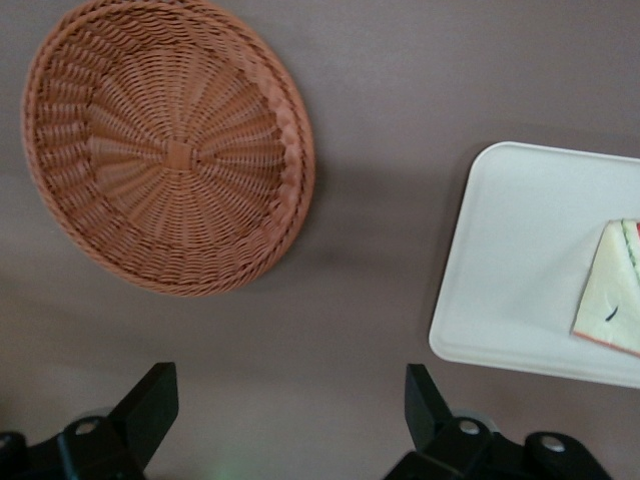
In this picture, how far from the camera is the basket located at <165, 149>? Around 42 centimeters.
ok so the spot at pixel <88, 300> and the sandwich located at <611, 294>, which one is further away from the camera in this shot The spot at pixel <88, 300>.
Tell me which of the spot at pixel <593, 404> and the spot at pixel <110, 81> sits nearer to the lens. The spot at pixel <110, 81>.
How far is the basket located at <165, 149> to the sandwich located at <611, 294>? Around 50 centimeters.
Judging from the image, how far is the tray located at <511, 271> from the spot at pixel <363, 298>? Around 17 centimeters.
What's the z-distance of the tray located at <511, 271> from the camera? Around 44 centimeters.
